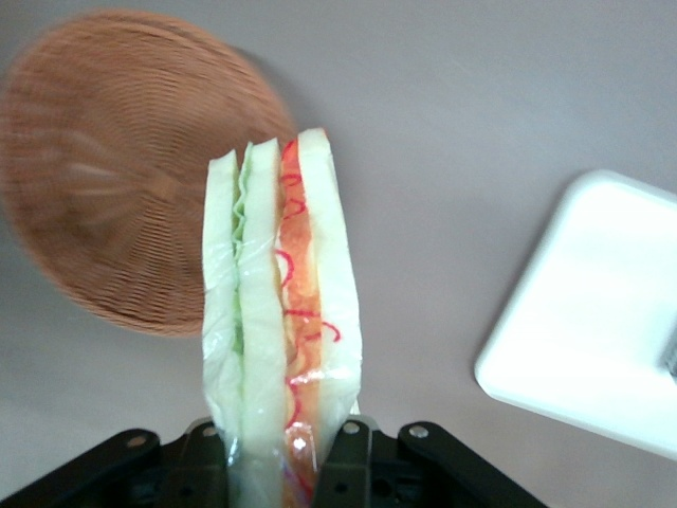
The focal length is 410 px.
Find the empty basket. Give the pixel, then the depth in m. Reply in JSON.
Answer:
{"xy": [111, 169], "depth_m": 0.413}

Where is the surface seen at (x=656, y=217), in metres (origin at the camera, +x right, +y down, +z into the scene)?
(0.312, -0.041, 0.404)

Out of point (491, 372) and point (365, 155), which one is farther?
point (491, 372)

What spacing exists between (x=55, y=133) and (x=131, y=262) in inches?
5.65

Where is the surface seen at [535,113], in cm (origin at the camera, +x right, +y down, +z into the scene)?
(18.1, -13.6, 38.1)

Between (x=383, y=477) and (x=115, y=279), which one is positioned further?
(x=115, y=279)

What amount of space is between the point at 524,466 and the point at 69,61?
65.5cm

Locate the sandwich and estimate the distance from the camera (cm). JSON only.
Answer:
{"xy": [280, 307], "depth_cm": 12.5}

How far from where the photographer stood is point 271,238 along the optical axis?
13.7 centimetres

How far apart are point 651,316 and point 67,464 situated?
525 mm

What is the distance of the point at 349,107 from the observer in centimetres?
38.9

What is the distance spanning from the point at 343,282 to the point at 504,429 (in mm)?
461

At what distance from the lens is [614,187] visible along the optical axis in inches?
15.64

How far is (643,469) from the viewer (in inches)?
19.78

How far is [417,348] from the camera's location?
0.468m

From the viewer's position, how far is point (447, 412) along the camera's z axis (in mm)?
493

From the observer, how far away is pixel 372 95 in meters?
0.385

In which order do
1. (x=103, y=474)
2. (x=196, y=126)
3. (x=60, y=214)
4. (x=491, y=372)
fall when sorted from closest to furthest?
(x=103, y=474)
(x=196, y=126)
(x=60, y=214)
(x=491, y=372)

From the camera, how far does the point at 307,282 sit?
129 millimetres
